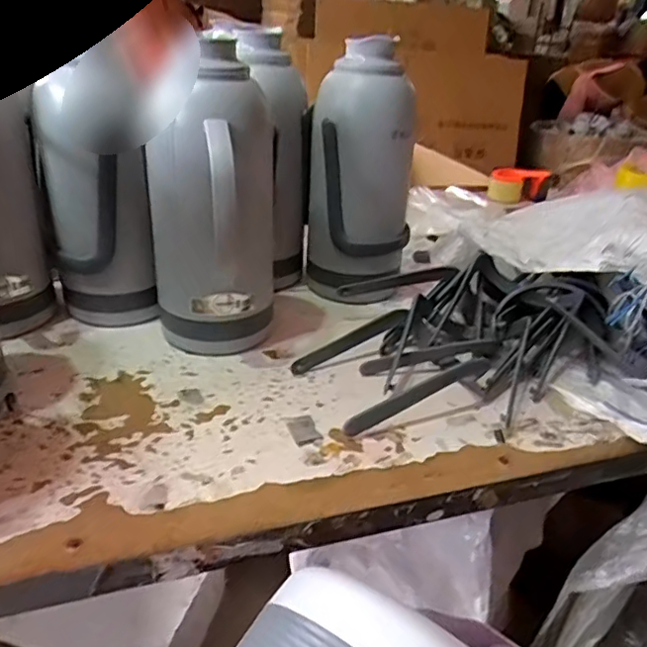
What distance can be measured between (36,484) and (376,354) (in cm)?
44.3

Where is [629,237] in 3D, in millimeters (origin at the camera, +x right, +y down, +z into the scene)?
(352, -98, 667)

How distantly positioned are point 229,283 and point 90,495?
0.966 feet

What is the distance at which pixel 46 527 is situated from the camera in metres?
0.517

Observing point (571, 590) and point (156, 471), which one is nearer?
point (156, 471)

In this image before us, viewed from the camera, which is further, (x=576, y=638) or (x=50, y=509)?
(x=576, y=638)

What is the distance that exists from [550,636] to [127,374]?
0.619m

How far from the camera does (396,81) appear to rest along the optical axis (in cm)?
80.9

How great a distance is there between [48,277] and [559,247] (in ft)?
2.373

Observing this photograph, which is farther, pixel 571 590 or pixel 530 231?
pixel 530 231

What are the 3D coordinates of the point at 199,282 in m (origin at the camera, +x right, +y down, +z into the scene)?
(-0.158, -0.052, 0.739)

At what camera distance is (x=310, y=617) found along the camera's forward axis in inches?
8.63

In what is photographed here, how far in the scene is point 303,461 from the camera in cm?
61.4

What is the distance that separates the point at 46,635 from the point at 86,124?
2.600ft

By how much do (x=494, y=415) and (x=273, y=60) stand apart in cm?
57.4

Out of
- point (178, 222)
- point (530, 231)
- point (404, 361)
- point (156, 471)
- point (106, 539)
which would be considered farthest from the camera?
point (530, 231)

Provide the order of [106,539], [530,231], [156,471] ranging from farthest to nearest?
[530,231]
[156,471]
[106,539]

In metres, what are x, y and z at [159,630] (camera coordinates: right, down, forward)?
(-0.282, 0.528, 0.998)

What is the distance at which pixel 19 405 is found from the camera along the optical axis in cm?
67.2

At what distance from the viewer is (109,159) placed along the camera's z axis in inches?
28.32

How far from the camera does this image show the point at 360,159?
2.744 feet

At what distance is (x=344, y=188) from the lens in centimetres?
86.2

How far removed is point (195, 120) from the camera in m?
0.646
